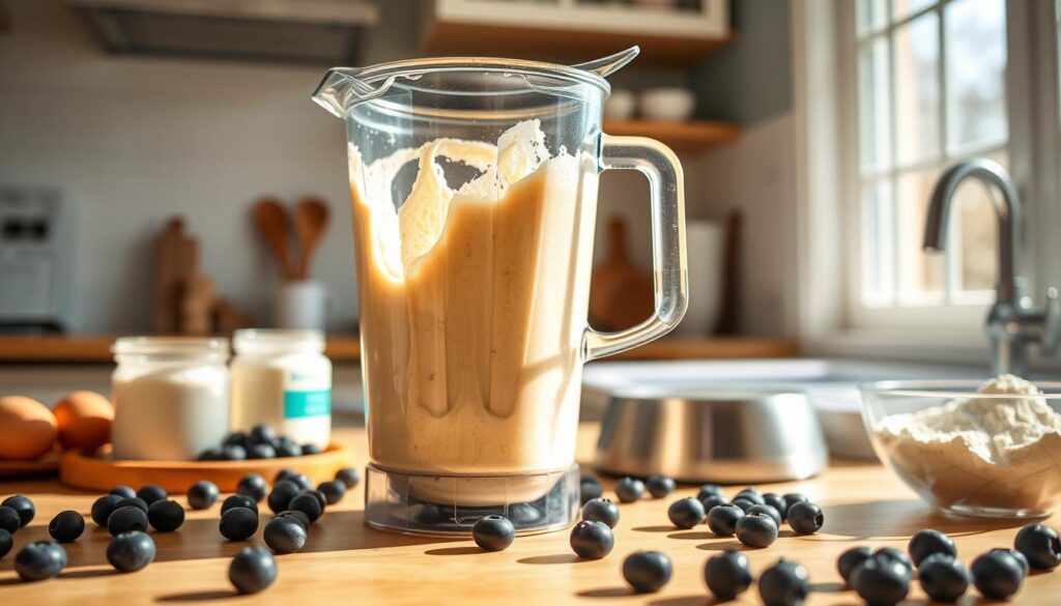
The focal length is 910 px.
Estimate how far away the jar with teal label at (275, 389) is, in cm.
92.3
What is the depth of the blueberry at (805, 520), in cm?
58.7
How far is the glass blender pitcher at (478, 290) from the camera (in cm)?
61.1
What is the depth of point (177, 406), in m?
0.828
